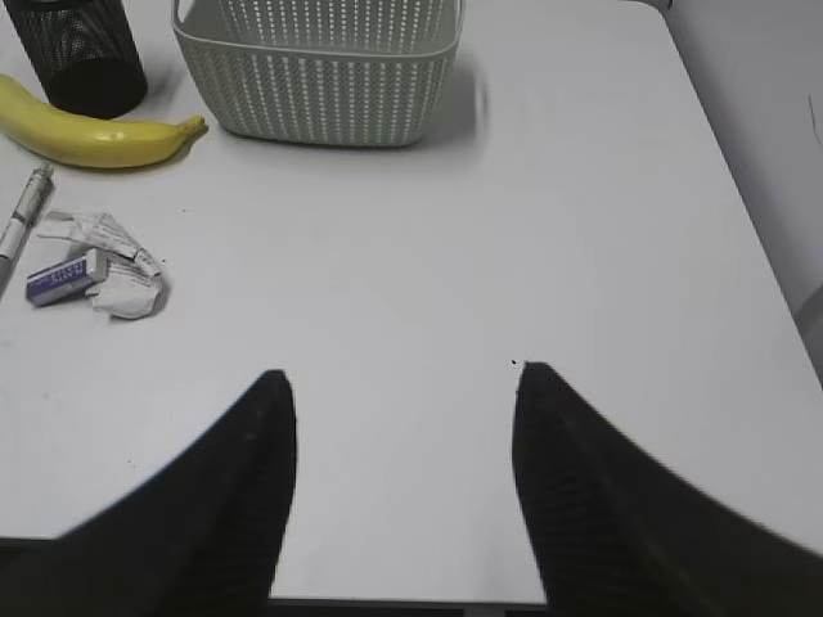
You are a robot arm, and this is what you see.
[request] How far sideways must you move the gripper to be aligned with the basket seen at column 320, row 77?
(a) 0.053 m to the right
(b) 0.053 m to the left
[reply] b
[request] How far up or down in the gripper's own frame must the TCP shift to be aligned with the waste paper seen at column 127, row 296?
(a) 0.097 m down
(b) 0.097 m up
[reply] a
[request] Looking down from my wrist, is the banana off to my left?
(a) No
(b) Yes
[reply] b
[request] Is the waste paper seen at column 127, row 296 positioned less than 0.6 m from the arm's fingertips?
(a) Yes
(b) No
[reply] a
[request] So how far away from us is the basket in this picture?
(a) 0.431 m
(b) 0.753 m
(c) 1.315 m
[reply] a
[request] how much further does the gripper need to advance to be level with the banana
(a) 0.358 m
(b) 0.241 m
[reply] a
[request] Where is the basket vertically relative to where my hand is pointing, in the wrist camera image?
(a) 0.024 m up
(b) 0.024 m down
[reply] a
